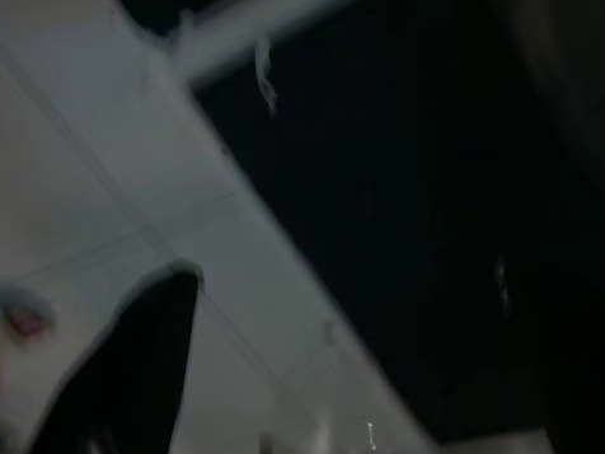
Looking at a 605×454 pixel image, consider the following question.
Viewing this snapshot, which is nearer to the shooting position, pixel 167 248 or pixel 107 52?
pixel 107 52

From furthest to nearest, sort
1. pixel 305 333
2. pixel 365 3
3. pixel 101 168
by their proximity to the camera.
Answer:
pixel 305 333
pixel 101 168
pixel 365 3

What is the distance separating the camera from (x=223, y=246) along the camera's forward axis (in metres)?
0.80

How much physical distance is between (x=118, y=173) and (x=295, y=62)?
319 millimetres

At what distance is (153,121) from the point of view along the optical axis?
677 mm

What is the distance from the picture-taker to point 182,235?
79.5 centimetres

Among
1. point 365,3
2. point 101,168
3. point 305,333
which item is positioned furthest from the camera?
point 305,333

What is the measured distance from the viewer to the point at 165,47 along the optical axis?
0.60 metres

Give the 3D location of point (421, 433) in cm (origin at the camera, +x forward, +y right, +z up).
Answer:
(104.8, 23.5, -40.6)

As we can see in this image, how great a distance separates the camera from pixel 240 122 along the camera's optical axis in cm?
65.2

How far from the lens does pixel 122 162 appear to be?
73.0cm

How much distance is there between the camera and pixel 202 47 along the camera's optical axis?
597 millimetres

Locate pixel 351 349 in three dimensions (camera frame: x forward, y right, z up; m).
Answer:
(0.911, 0.084, -0.210)

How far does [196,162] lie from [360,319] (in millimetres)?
374

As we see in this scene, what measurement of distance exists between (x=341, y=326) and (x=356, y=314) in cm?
3.9

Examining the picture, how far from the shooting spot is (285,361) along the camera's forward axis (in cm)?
94.6

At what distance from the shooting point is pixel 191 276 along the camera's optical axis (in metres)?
0.10

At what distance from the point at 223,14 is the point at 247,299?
459 mm

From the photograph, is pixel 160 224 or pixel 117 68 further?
pixel 160 224

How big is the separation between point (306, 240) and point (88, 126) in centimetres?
34.6

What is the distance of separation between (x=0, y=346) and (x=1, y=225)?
0.24m

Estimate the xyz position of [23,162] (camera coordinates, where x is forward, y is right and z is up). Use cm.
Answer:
(75.8, -41.2, 9.6)

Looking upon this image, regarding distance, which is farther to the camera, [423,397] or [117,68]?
[423,397]
